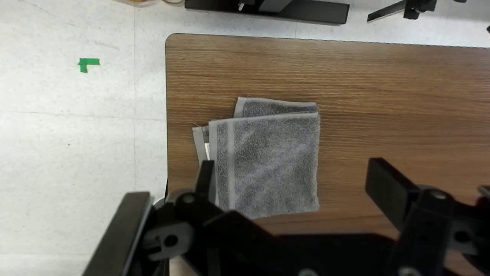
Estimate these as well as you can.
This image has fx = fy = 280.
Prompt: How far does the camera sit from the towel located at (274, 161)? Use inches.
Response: About 16 inches from the camera.

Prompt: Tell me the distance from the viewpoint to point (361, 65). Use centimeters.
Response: 42 centimeters or so.

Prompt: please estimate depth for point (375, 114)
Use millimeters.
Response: Looks like 442 millimeters.

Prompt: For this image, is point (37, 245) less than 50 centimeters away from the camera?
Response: no

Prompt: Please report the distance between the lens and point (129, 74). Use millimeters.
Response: It's 1058 millimeters away.

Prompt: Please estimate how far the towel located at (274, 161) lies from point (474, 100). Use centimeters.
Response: It comes to 34 centimeters.

